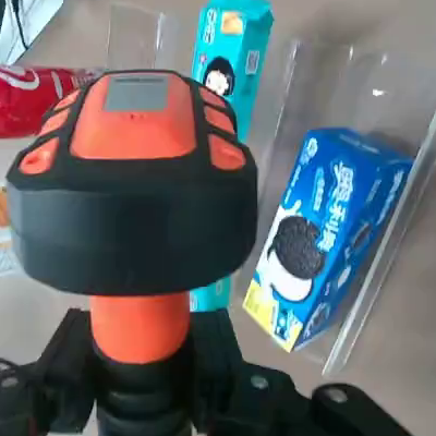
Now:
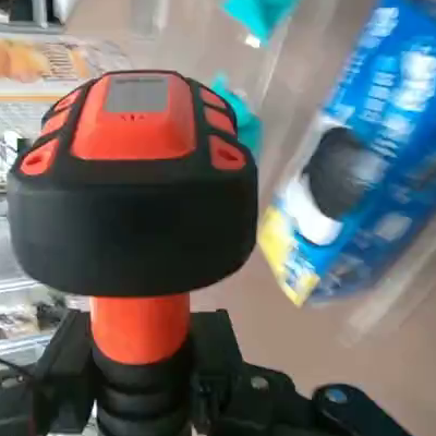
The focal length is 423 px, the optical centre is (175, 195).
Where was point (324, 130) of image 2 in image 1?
[279, 219]
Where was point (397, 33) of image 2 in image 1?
[319, 153]
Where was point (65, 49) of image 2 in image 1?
hidden
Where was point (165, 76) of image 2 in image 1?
on the gripper
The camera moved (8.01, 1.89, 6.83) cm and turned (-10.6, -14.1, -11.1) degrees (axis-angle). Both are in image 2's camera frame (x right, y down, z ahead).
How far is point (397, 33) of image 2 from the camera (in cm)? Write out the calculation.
In image 1: (319, 153)
Lens distortion: small
Corrected for the turn = (319, 153) rotated by (10.6, 14.1, 11.1) degrees = (471, 106)
Disparity in x = 471 - 397 = 74 px
Pixels from centre = 471 - 175 = 296 px
Depth = (focal length * move right - pixels from centre * move ahead) / disparity = (423 * 8.01 - 296 * 6.83) / 74 = (3388.23 - 2021.68) / 74 = 1366.55 / 74 = 18.5 cm
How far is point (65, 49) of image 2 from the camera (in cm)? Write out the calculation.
In image 1: hidden, so can't triangulate
Estimated depth ≈ 33.4 cm
